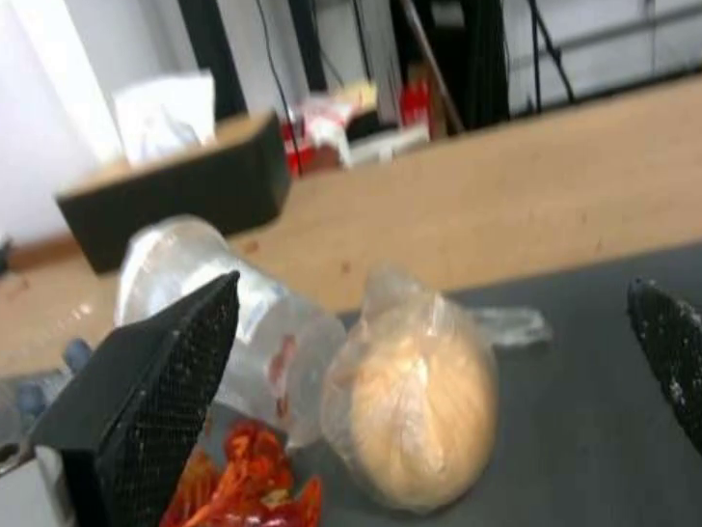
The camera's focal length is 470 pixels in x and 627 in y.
Input: Estimate the distance that separates the point at [83, 333] and the bun at [415, 419].
Output: 39.0 centimetres
Input: How far does the bun at [415, 419] lie from the point of view of this shot?
Output: 20.3 centimetres
Input: is the point at [565, 2] more distant from the lens than the point at [174, 358]
Output: Yes
